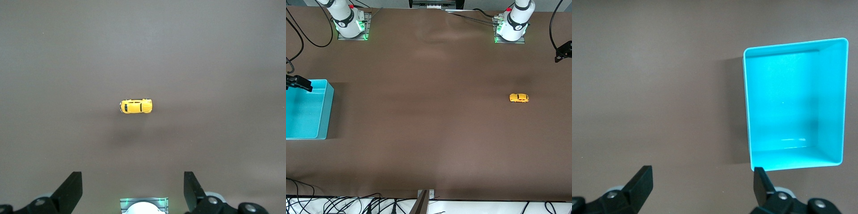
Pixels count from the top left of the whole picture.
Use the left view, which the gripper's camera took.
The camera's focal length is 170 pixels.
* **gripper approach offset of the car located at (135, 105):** 16.3 in
